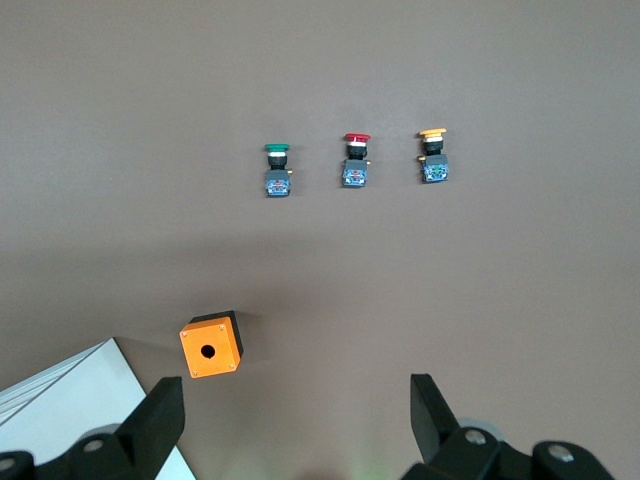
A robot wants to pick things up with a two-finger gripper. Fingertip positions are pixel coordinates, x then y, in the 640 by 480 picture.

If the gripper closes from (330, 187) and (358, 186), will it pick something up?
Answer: No

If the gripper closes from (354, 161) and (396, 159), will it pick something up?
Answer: No

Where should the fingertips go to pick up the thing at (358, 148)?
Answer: [[337, 159], [372, 161]]

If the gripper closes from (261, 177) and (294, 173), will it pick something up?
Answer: Yes

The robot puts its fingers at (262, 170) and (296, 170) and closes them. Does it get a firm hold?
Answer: Yes

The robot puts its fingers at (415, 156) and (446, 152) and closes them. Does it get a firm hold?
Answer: Yes

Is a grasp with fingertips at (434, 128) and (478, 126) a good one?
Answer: No

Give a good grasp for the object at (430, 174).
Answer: [[413, 159], [448, 153]]

